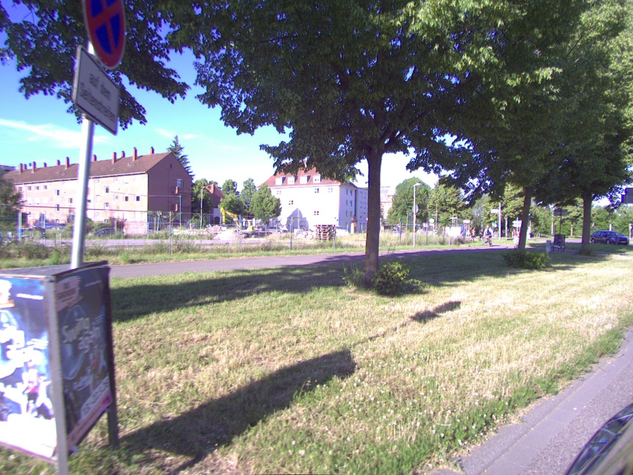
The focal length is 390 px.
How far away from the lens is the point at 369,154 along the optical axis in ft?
31.9

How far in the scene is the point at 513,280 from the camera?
36.8ft

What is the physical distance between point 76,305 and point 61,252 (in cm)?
874

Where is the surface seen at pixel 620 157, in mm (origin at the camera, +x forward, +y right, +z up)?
(20960, 15544, 3951)

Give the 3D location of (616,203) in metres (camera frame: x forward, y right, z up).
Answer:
(21.76, 15.90, 1.75)

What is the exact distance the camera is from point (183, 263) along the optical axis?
569 inches

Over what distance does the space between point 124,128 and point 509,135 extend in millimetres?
13563

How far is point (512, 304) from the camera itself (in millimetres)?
7542

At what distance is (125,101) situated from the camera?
2.53 meters

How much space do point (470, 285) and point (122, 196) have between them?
6294cm

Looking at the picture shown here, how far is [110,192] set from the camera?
207 feet

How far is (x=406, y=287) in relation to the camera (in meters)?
10.3

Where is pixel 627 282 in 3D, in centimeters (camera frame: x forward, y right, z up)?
(1101, 833, -115)

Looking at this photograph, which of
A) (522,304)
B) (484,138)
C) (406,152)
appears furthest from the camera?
(484,138)

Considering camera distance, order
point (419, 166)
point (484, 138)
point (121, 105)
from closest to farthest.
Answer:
point (121, 105)
point (419, 166)
point (484, 138)

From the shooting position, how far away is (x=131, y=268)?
1253cm

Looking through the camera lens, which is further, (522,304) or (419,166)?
(419,166)

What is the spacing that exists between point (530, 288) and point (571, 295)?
120 centimetres

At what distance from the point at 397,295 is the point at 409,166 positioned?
4991 millimetres

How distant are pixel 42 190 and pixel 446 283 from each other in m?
83.9

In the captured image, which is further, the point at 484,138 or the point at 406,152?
the point at 484,138

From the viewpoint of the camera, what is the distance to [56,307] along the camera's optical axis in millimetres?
6770

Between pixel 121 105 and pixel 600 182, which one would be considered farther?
pixel 600 182
